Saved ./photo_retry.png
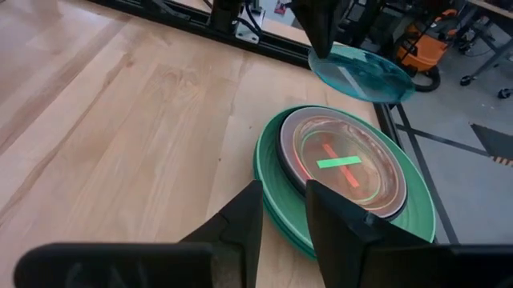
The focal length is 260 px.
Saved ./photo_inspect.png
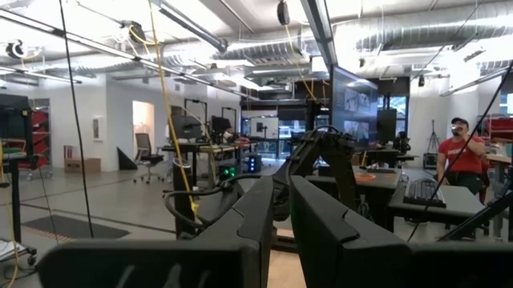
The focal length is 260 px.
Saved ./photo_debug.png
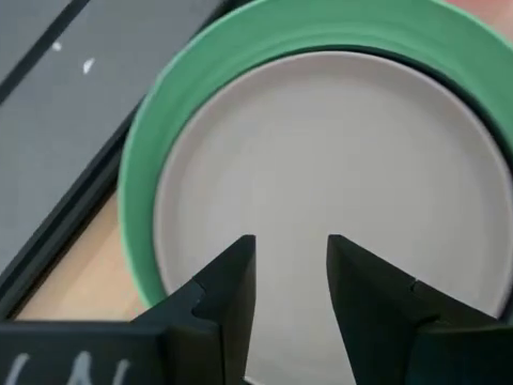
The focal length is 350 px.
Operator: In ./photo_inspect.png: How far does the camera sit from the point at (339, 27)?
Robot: The point at (339, 27) appears at a camera distance of 3683 mm.
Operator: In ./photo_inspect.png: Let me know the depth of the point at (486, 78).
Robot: The point at (486, 78) is at a depth of 4649 mm.
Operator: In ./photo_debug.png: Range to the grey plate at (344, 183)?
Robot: Relative to the camera, the grey plate at (344, 183) sits at a depth of 198 mm.
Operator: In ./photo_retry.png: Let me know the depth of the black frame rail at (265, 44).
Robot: From where the picture was taken, the black frame rail at (265, 44) is about 567 mm away.
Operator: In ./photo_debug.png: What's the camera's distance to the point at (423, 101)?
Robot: The picture puts the point at (423, 101) at a depth of 184 mm.
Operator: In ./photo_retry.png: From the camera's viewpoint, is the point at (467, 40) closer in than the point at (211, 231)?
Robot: no
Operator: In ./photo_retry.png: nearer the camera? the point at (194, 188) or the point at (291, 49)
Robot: Measured from the camera, the closer of the point at (194, 188) and the point at (291, 49) is the point at (194, 188).
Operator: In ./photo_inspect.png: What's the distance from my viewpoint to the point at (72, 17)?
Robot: Relative to the camera, the point at (72, 17) sits at a depth of 3928 mm.
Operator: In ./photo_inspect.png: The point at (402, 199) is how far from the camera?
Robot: From where the picture was taken, the point at (402, 199) is about 1188 mm away.
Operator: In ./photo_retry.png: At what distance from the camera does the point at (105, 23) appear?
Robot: From where the picture was taken, the point at (105, 23) is about 488 mm away.
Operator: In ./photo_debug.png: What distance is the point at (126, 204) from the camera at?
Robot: The point at (126, 204) lies at roughly 204 mm from the camera.
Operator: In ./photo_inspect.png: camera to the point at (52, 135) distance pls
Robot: The picture puts the point at (52, 135) at a depth of 5949 mm.
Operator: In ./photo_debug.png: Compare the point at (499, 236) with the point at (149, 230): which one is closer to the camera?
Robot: Of the point at (499, 236) and the point at (149, 230), the camera is closer to the point at (499, 236).
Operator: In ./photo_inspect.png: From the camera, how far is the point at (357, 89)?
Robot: From where the picture was taken, the point at (357, 89) is about 1561 mm away.
